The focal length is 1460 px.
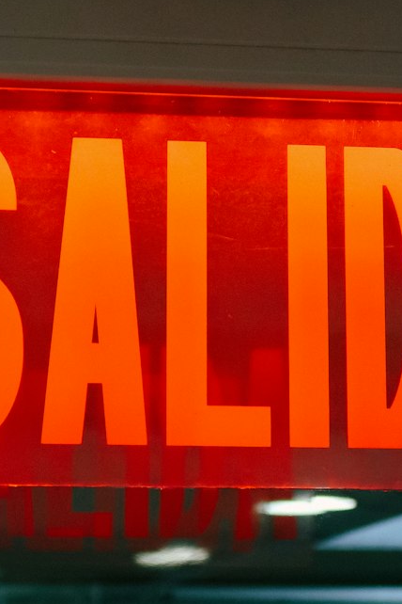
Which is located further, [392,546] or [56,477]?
[392,546]

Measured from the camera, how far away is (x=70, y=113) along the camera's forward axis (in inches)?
55.8

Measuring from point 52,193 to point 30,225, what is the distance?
38 mm

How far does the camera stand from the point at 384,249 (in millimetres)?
1410

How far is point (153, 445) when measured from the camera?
1.35 metres

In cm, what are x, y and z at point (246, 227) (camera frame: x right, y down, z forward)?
(4, -7, 140)

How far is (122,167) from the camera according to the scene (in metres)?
1.40

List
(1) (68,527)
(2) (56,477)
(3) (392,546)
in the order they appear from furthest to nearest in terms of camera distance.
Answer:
(3) (392,546) > (1) (68,527) > (2) (56,477)

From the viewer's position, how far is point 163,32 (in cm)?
141

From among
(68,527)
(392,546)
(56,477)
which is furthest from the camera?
(392,546)

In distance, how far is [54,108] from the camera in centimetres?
142

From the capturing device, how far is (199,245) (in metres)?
1.40

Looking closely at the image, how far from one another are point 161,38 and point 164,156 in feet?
0.37

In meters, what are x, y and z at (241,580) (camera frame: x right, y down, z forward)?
(0.60, 4.07, 21.51)

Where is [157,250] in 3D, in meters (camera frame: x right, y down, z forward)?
(-0.04, -0.05, 1.39)

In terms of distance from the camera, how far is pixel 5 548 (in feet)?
45.8

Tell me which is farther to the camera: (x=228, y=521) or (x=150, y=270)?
(x=228, y=521)

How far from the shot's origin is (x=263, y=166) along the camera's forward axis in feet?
4.66

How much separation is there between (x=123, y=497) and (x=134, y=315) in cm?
923

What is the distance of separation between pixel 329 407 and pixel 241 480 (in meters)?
0.11

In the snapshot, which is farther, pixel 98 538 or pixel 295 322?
pixel 98 538

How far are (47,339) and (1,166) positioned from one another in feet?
0.56

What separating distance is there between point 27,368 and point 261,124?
331mm
